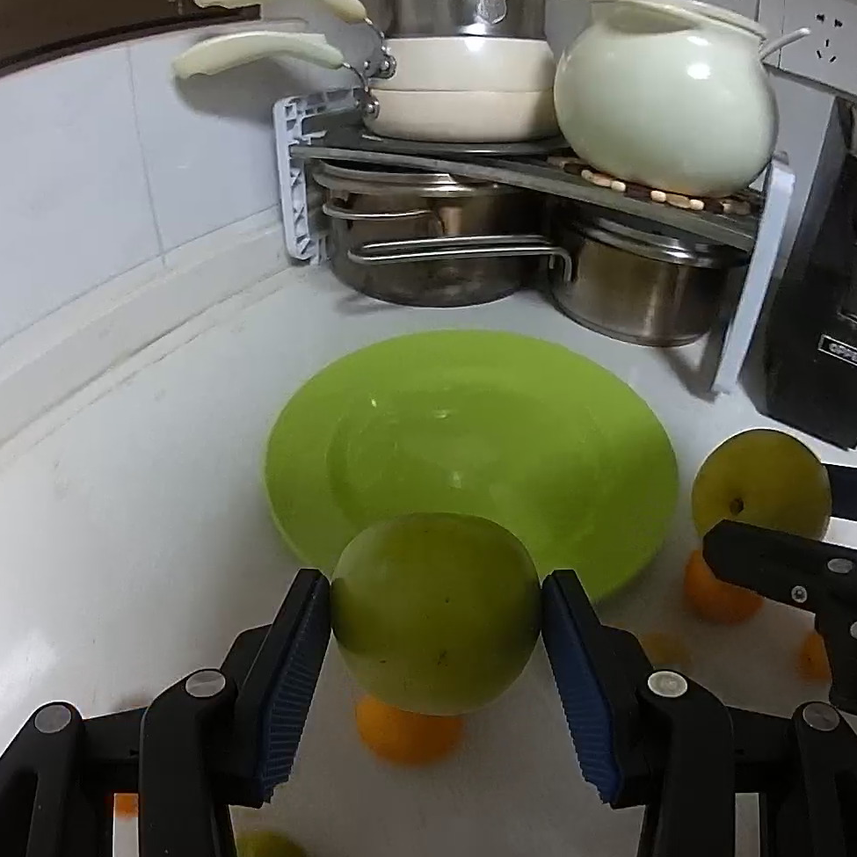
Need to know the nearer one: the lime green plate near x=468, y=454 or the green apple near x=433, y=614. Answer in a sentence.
The green apple sits closer.
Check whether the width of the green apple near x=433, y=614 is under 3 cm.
no
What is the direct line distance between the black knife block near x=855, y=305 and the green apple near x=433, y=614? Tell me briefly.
Estimated: 33.8 cm.
